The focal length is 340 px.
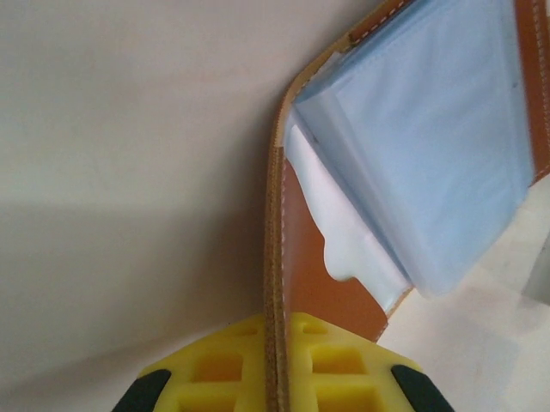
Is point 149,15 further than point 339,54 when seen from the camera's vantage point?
No

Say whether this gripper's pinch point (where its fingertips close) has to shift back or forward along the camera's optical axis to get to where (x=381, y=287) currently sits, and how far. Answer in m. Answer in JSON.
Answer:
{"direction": "forward", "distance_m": 0.036}

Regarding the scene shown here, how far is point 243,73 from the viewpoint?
0.084 meters

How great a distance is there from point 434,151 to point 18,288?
0.118 m

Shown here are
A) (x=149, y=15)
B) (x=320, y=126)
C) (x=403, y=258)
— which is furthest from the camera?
(x=403, y=258)

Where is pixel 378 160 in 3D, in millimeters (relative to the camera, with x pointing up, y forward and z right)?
(13, 99, 30)

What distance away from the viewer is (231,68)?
0.082 metres

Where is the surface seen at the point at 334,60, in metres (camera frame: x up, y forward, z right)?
(0.040, 0.092, 0.016)

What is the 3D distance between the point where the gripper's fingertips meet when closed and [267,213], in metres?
0.033

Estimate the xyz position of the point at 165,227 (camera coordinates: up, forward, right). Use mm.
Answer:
(-6, 84, -27)

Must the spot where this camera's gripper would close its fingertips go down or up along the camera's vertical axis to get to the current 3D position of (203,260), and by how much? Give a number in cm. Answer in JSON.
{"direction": "up", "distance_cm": 2.0}

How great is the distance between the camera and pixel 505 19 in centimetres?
11.5

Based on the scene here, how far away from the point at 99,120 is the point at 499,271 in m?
0.215

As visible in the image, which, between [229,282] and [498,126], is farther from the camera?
[498,126]

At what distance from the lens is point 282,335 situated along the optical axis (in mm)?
75

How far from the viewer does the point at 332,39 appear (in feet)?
0.311

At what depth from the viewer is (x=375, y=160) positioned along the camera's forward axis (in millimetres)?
99

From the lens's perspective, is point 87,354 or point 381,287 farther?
point 381,287

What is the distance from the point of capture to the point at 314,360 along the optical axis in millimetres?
70

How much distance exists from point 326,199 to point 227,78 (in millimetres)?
46

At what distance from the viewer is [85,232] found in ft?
0.245

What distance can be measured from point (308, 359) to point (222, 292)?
0.037 metres

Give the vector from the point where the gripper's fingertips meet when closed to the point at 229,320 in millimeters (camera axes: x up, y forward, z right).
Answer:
(0, 8, -15)

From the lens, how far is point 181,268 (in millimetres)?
89

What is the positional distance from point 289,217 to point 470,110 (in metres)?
0.074

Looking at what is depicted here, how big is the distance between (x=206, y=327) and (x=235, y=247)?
0.082 ft

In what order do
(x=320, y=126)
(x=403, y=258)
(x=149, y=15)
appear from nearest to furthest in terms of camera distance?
(x=149, y=15), (x=320, y=126), (x=403, y=258)
